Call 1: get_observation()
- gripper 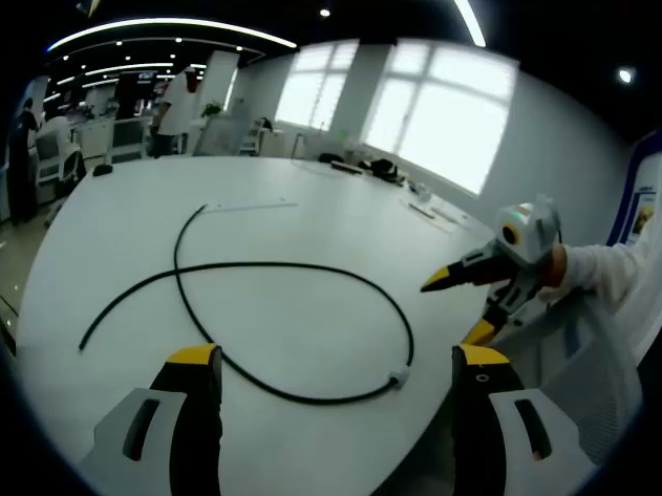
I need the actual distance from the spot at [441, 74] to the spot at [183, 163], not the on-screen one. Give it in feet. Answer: 8.6 feet
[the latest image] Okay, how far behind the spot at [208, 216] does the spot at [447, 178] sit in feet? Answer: 5.3 feet
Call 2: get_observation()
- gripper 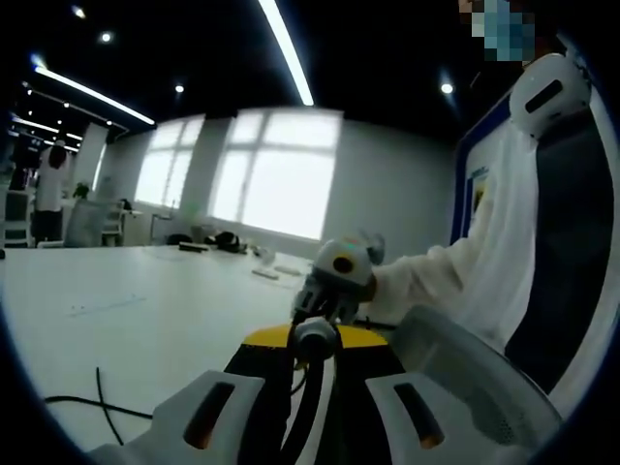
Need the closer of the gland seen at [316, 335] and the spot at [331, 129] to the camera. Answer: The gland seen at [316, 335]
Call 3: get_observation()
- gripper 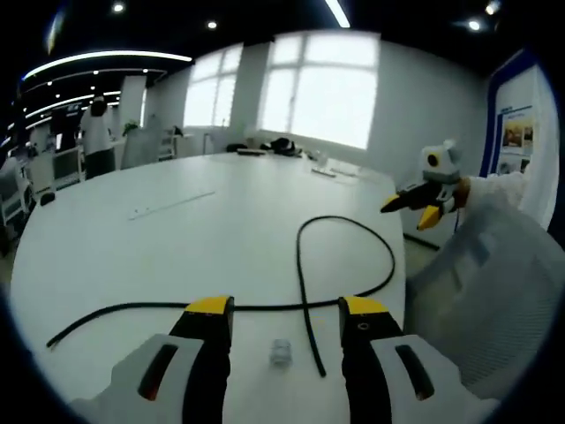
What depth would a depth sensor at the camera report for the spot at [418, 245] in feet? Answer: 6.9 feet
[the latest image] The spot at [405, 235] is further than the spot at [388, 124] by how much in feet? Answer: 1.3 feet
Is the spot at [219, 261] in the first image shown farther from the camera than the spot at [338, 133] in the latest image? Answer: Nope
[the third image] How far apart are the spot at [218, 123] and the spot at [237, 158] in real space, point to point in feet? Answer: 7.6 feet
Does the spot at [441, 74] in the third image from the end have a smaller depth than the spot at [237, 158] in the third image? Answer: Nope
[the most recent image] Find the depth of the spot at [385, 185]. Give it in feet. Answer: 3.7 feet
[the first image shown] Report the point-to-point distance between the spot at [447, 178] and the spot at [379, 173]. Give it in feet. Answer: 3.5 feet
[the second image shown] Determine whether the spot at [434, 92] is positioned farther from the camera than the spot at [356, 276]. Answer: Yep
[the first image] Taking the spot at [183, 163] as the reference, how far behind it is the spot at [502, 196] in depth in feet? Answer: 3.2 feet
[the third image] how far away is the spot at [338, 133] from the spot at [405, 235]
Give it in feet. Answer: 5.4 feet
